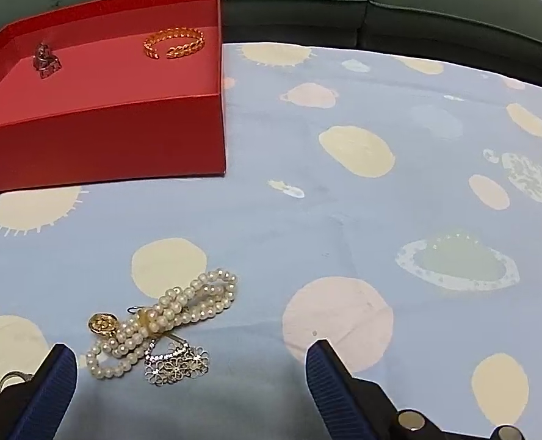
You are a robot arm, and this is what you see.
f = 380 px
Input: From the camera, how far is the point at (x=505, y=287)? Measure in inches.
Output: 6.5 in
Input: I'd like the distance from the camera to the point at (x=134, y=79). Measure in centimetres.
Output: 27.7 cm
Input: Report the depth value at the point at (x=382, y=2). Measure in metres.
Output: 0.710 m
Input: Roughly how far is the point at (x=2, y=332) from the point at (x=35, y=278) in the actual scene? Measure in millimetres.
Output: 32 mm
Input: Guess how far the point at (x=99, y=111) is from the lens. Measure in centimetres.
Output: 15.9 cm
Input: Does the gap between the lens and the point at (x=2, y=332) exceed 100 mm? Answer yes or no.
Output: Yes
